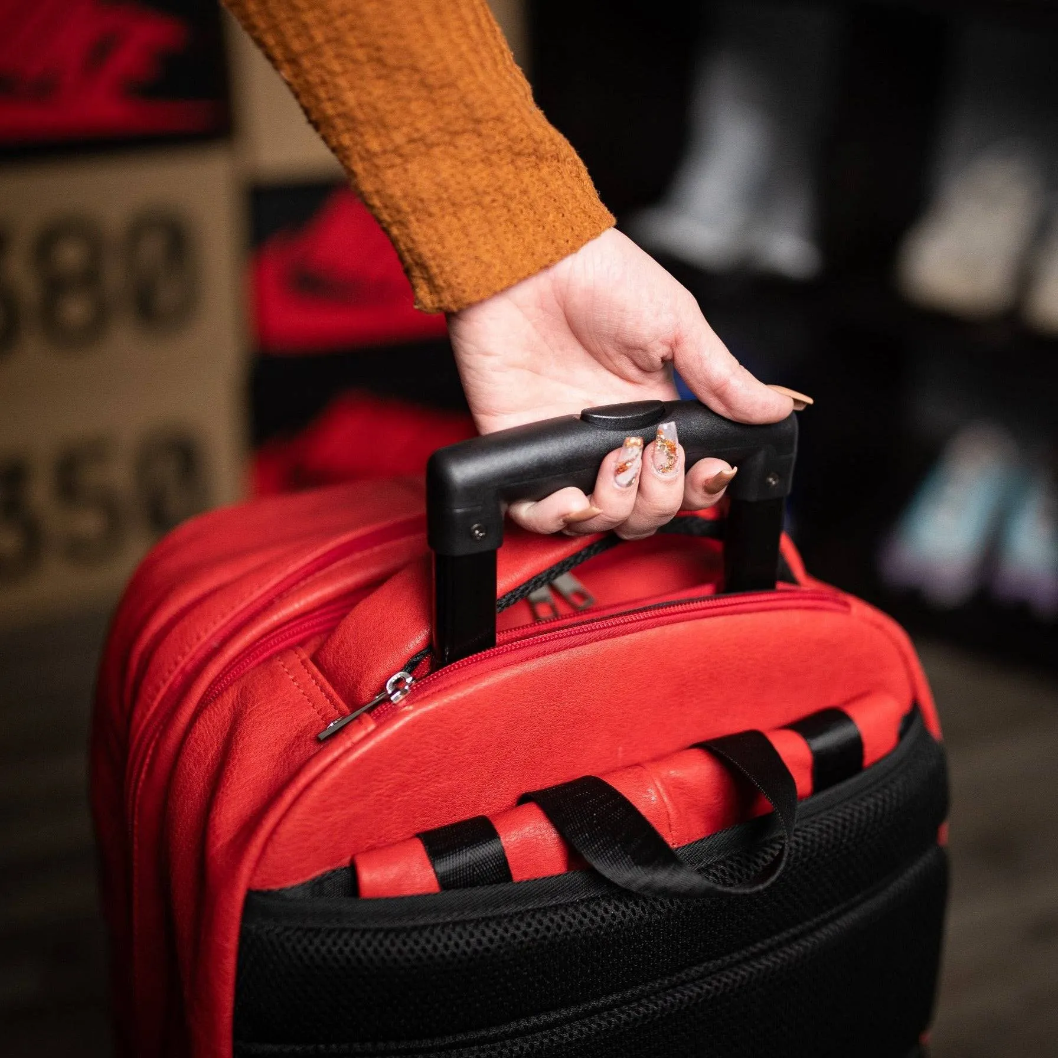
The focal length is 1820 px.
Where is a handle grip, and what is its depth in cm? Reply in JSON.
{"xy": [575, 463], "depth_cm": 77.8}
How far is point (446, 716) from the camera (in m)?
0.77
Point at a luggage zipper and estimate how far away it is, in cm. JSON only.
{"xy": [583, 626], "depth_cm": 79.7}
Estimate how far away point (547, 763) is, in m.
0.80
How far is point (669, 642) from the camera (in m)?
0.81
